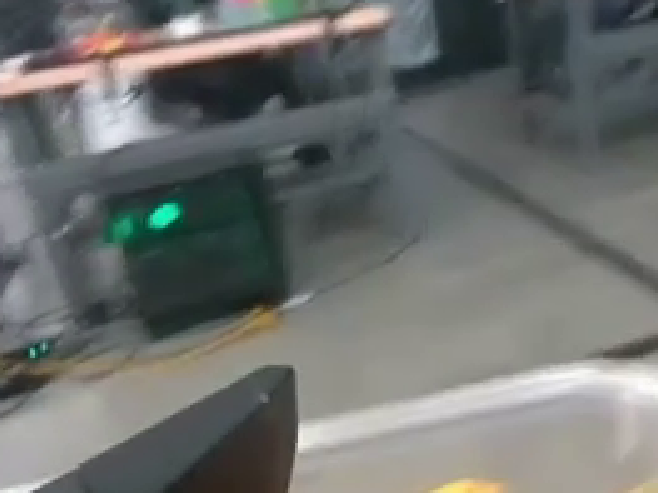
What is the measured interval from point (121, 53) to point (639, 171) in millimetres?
2003

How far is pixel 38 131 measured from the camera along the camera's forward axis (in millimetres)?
2763

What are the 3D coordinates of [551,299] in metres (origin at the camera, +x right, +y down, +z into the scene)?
(0.667, 0.158, 2.357)

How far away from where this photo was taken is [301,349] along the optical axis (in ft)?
7.869

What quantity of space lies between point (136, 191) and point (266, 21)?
695 millimetres

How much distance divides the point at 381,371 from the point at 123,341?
899 millimetres

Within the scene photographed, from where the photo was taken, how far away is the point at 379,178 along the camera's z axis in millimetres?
3361

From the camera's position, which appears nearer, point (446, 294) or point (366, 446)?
point (366, 446)

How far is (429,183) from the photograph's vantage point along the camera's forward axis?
3563 millimetres

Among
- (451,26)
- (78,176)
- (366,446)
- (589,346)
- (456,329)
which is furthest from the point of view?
(451,26)

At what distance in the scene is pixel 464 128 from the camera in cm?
431.2

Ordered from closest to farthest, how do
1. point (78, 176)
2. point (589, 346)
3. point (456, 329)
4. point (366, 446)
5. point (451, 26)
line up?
1. point (366, 446)
2. point (589, 346)
3. point (456, 329)
4. point (78, 176)
5. point (451, 26)

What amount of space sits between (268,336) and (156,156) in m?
0.646

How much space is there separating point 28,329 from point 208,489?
2.950 metres

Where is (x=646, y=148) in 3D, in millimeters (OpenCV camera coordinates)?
(1421, -441, 3456)

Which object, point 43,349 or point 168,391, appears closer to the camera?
point 168,391

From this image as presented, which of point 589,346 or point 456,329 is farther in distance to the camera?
point 456,329

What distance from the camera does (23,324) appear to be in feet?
9.492

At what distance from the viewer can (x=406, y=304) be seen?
99.96 inches

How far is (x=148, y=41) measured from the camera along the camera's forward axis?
2679 millimetres

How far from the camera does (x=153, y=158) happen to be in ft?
8.543

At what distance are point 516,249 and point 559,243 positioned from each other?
14.8 cm

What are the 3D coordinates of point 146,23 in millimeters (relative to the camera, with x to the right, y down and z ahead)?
(-584, -737, 2857)
